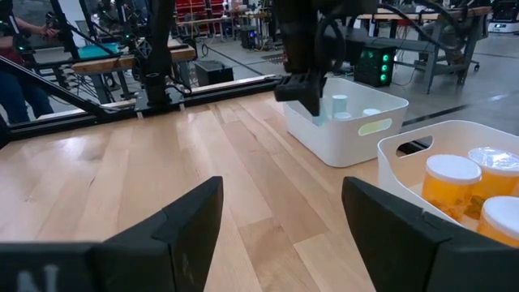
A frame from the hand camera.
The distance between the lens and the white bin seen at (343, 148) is 14.9 inches.
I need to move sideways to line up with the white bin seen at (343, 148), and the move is 4.4 inches to the right.
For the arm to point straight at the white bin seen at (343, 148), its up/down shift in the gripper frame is 3.1 inches down.
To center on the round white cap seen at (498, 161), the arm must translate right.
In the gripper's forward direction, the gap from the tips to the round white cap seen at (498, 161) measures 5.6 inches.
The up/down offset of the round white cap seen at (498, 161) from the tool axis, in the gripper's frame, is 1.9 inches down.
